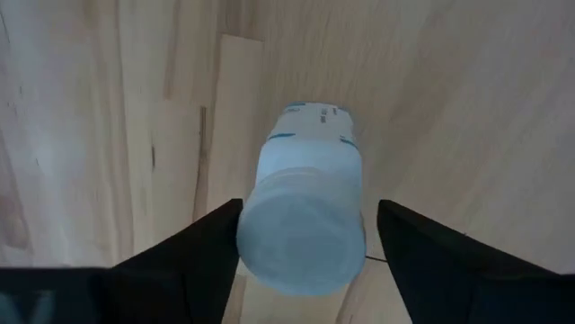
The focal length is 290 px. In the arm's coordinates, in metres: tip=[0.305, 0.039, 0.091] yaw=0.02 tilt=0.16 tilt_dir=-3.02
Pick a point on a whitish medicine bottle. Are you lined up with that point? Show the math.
Whitish medicine bottle: at (305, 216)
Going straight down, the gripper lands at: (316, 215)
Gap right in the picture ≈ -0.002 m
Gap up in the picture ≈ 0.011 m
Picture right, in the arm's axes = (cos(yaw), sin(yaw)) = (cos(0.02), sin(0.02)) = (1.000, 0.020)
Picture up, in the arm's axes = (-sin(yaw), cos(yaw)) = (-0.020, 1.000)
Move = gap right × picture right + gap up × picture up = -0.002 × (1.000, 0.020) + 0.011 × (-0.020, 1.000) = (-0.002, 0.011) m
Target = tip + move = (0.305, 0.039) + (-0.002, 0.011) = (0.303, 0.050) m
Length of the move = √((-0.002)² + 0.011²) = 0.011 m
Lined up (within 0.02 m)? 0.011 < 0.02, so yes
